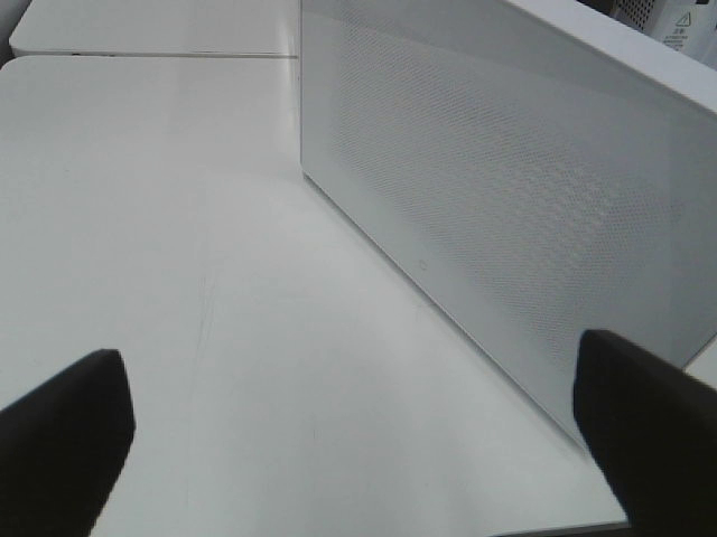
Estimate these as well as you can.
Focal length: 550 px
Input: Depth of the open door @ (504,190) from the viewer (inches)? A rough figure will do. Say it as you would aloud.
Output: Thirteen inches.
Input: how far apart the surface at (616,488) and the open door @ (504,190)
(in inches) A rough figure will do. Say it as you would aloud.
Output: Nine inches.
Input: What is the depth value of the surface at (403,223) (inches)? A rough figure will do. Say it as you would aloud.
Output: Seventeen inches.
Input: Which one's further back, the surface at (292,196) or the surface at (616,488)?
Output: The surface at (292,196).
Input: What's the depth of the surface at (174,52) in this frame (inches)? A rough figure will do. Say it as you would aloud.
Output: Twenty-seven inches.
